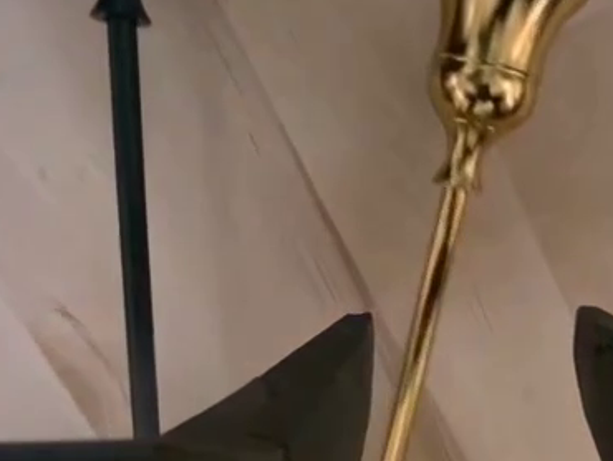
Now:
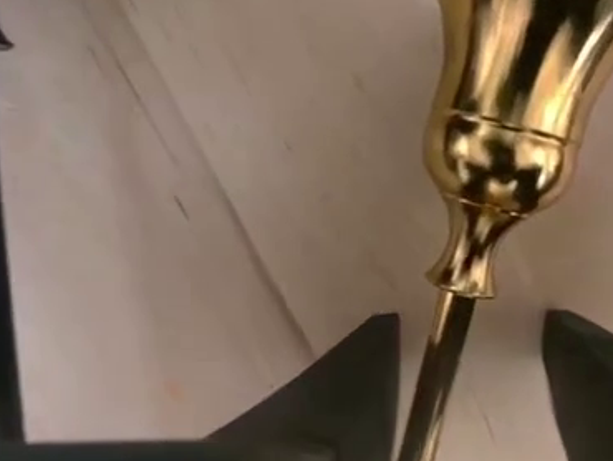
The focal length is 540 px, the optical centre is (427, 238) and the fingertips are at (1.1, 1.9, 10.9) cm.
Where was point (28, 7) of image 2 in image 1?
[157, 0]
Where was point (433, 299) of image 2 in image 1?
[437, 196]
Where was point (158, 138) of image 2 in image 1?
[239, 92]
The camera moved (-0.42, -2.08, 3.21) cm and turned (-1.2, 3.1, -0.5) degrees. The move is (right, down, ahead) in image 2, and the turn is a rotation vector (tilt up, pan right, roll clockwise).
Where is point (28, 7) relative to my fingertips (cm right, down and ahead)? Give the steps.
In image 1: (157, 0)
Lens distortion: small
With the camera's turn undone = (157, 0) rotated by (1.2, -3.1, 0.5) degrees = (119, -23)
Disparity in x = 119 − 28 = 91 px
Pixels from centre = 119 − 427 = -308 px
Depth = (focal length × move right − pixels from centre × move ahead) / disparity = (540 × (-0.42) − (-308) × 3.21) / 91 = (-226.8 − (-988.68)) / 91 = 761.88 / 91 = 8.4 cm
Right of the camera = (x − centre x) × depth / focal length = (28 − 427) × 8.4 / 540 = -6.2 cm
Down from the camera = (y − centre y) × depth / focal length = (7 − 238) × 8.4 / 540 = -3.6 cm
Offset = (right, down, depth) − fingertips = (-6.2, -3.6, 8.4) − (1.1, 1.9, 10.9) = (-7.3, -5.5, -2.5) cm
Between the fingers? no
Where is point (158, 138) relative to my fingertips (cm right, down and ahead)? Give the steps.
In image 1: (239, 92)
Lens distortion: small
With the camera's turn undone = (239, 92) rotated by (1.2, -3.1, 0.5) degrees = (206, 75)
Disparity in y = 75 − 138 = -63 px
Pixels from centre = 75 − 238 = -163 px
Depth = (focal length × move down − pixels from centre × move ahead) / disparity = (540 × (-2.08) − (-163) × 3.21) / (-63) = (-1123.2 − (-523.23)) / (-63) = -599.97 / (-63) = 9.5 cm
Right of the camera = (x − centre x) × depth / focal length = (158 − 427) × 9.5 / 540 = -4.7 cm
Down from the camera = (y − centre y) × depth / focal length = (138 − 238) × 9.5 / 540 = -1.8 cm
Offset = (right, down, depth) − fingertips = (-4.7, -1.8, 9.5) − (1.1, 1.9, 10.9) = (-5.8, -3.7, -1.4) cm
Between the fingers? no
